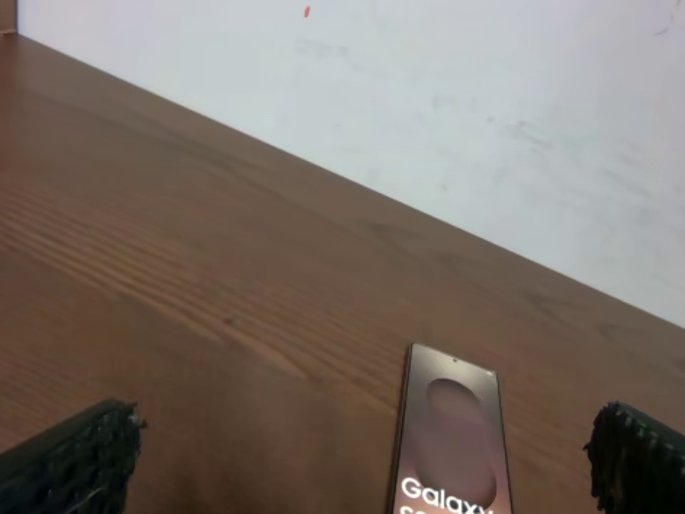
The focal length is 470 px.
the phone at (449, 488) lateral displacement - 0.048 m to the right
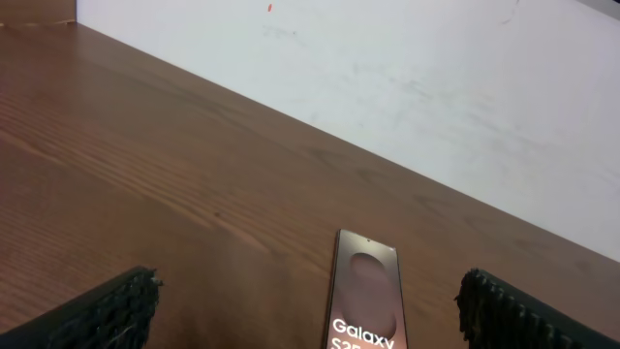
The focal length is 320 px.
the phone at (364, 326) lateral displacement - 0.048 m to the right
